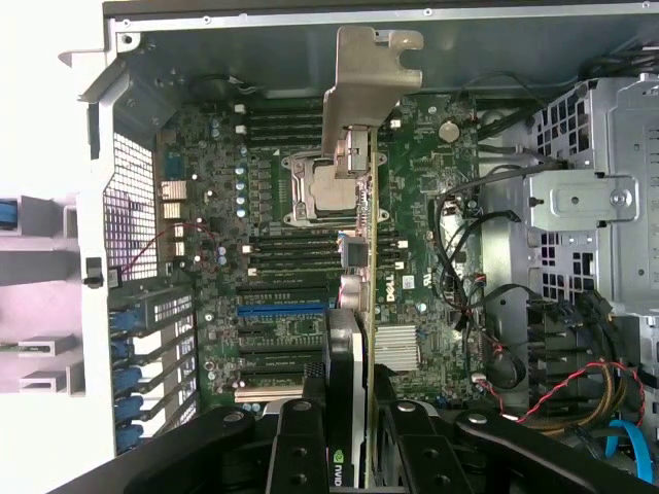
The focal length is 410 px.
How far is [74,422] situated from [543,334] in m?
0.464

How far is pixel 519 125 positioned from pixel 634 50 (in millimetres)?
113

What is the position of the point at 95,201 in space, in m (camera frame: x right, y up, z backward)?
(-0.145, 0.031, -0.249)

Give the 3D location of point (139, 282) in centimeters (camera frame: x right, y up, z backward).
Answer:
(-15.3, -2.5, -32.6)

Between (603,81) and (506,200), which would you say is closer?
(603,81)

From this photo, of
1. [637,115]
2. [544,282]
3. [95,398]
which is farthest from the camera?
[544,282]

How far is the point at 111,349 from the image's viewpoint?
277 millimetres

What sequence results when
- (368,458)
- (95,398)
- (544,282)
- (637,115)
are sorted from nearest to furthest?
(368,458), (95,398), (637,115), (544,282)

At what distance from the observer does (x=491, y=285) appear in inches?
16.20

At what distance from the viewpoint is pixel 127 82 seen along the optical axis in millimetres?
264

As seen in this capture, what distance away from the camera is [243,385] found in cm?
39.0

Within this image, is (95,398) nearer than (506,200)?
Yes

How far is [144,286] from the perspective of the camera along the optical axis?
33.4cm

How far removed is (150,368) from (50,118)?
30.2 cm

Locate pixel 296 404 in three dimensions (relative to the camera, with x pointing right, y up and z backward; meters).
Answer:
(-0.009, -0.041, -0.109)

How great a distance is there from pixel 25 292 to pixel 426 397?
42.3 cm

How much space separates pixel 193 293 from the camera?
15.62 inches

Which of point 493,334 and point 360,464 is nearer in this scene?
point 360,464

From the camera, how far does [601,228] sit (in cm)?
32.1

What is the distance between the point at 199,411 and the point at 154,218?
0.630 feet

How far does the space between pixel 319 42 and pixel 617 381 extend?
34.1 centimetres

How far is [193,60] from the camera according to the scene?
304 mm

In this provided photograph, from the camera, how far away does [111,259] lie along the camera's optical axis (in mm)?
262
